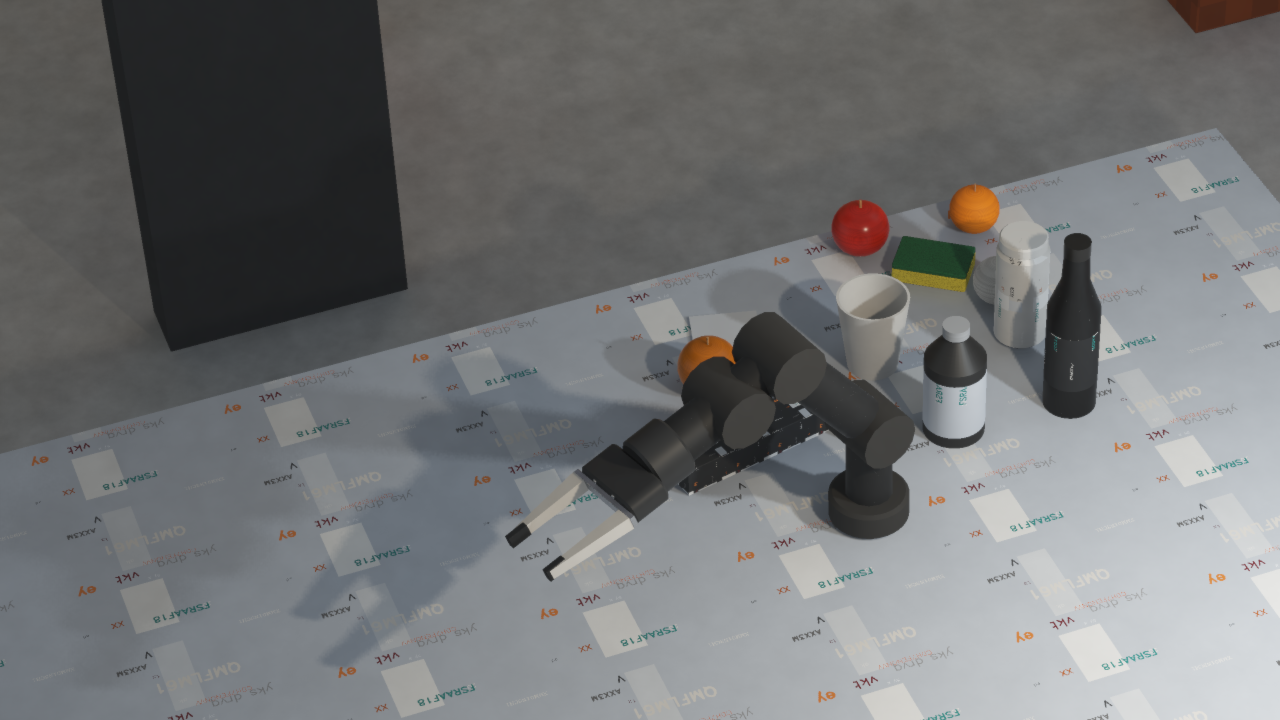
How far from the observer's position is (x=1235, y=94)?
5.644 metres

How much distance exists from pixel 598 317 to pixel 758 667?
597 millimetres

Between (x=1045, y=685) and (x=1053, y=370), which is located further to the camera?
(x=1053, y=370)

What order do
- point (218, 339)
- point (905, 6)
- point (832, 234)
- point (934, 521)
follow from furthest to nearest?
point (905, 6) → point (218, 339) → point (832, 234) → point (934, 521)

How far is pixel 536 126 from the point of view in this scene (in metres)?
5.652

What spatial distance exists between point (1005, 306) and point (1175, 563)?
1.299ft

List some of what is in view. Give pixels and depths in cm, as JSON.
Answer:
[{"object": "bottle", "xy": [1072, 335], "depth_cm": 386.0}]

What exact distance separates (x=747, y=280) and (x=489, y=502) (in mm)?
471

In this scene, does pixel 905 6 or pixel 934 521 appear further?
pixel 905 6

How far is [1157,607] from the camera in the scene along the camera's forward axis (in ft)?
12.179

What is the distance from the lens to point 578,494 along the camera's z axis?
3.588 metres

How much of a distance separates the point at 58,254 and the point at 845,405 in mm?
2114

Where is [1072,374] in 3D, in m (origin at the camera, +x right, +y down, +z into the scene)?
(0.479, 0.016, 3.897)

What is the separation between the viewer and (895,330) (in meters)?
3.952

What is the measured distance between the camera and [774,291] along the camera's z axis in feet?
13.544

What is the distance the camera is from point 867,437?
12.164 ft

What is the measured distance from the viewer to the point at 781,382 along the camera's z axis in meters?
3.567

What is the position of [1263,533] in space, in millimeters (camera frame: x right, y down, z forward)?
(671, 187, 3790)
